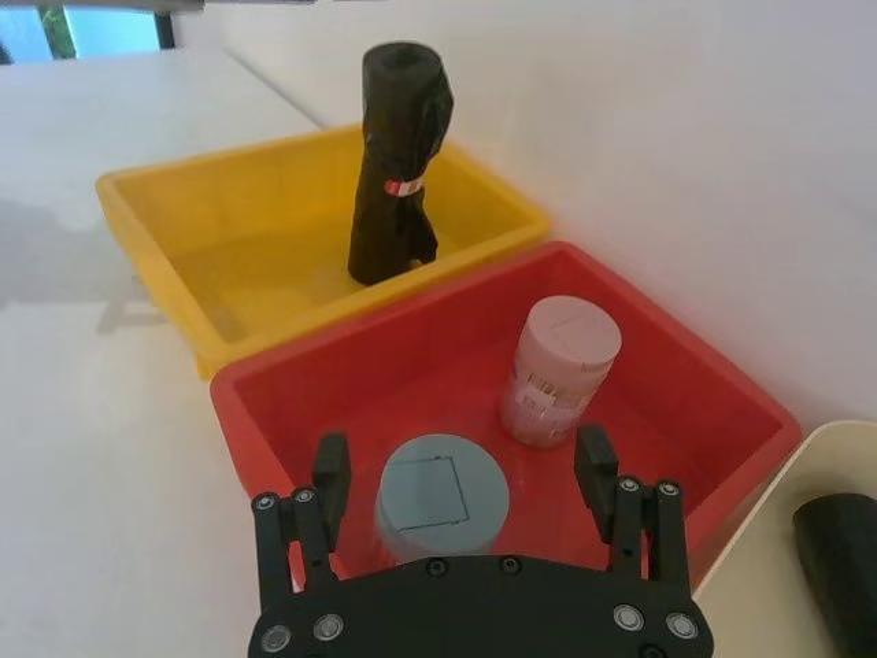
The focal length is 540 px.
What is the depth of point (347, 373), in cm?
28.6
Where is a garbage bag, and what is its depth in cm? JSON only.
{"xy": [406, 89], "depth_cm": 28.5}
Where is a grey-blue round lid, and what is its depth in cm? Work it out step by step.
Pixel: (443, 496)
Edge pixels: (376, 501), (507, 488)
Size in pixels = √((507 − 376)² + (501 − 488)²) = 132 px
Actual size ≈ 5.0 cm
Depth = focal length × actual size / size in pixels = 540 × 5.0 / 132 = 20.5 cm
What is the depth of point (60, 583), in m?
0.240
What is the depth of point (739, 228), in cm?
29.9
